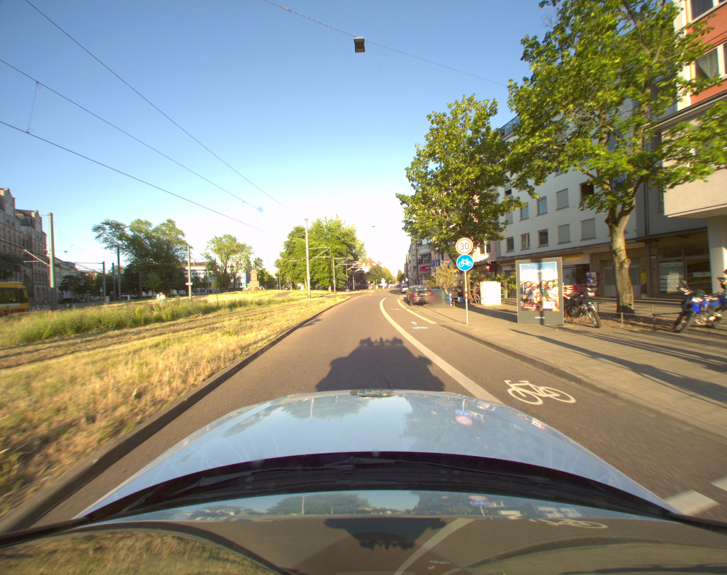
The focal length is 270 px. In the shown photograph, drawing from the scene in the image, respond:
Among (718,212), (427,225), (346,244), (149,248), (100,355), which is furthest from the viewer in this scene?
(149,248)

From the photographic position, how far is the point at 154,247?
224 feet

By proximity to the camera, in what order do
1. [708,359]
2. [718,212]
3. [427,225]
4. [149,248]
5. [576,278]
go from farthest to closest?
[149,248] → [576,278] → [427,225] → [718,212] → [708,359]

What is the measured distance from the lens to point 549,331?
8104mm

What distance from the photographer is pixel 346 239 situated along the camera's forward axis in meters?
54.9

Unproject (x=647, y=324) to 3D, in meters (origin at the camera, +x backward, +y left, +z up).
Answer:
(-8.93, -9.14, -1.24)

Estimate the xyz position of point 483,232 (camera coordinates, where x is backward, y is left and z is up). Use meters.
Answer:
(-19.54, -8.24, 3.76)

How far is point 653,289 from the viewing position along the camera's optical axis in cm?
1768

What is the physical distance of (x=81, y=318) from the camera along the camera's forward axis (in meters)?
11.0

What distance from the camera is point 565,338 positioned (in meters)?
6.98

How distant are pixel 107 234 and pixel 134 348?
80.2 meters

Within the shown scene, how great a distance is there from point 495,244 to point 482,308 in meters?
18.2

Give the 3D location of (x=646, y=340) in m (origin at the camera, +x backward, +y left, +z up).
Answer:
(-6.54, -6.69, -1.29)

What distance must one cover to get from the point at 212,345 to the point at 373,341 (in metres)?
4.05

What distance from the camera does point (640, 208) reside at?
18.0 m

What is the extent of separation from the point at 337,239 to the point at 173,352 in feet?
166

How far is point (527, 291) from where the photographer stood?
9.93 m

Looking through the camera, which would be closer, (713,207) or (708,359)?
(708,359)

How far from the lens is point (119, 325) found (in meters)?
11.8

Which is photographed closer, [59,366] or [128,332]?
[59,366]

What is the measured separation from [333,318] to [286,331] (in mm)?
4359

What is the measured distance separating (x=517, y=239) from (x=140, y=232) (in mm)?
79073
